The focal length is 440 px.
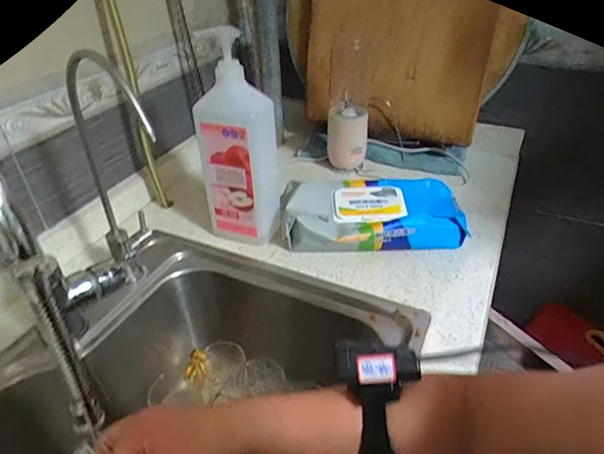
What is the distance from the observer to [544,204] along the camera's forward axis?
88.4 cm

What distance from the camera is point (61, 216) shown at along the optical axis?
64.2cm

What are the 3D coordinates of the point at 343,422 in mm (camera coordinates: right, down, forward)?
(34, 160, 360)

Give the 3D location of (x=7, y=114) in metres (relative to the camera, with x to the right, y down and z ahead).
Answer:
(-0.353, -0.134, 0.529)

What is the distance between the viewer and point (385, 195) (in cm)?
68.3

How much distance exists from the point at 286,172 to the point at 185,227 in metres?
0.261

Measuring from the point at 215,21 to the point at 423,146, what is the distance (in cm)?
45.2

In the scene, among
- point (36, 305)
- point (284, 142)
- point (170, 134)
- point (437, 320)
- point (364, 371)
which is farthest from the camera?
point (284, 142)

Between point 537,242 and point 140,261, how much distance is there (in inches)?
31.14

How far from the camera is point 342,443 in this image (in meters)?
0.361

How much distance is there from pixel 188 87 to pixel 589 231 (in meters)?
0.819

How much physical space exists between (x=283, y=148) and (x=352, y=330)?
46.5cm

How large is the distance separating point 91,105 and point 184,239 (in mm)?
237

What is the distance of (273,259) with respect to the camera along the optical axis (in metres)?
0.638

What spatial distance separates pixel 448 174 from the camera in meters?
0.827

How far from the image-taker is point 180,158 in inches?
32.33

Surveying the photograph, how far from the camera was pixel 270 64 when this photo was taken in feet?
2.690

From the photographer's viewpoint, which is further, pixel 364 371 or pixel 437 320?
pixel 437 320

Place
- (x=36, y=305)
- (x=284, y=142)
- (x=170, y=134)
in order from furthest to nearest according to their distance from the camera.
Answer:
(x=284, y=142)
(x=170, y=134)
(x=36, y=305)

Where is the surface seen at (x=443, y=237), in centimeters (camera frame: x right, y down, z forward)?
(20.4, 1.6, 63.6)

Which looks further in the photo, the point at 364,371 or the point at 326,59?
the point at 326,59

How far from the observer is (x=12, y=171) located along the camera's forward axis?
558 mm

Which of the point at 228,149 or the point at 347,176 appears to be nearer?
the point at 228,149
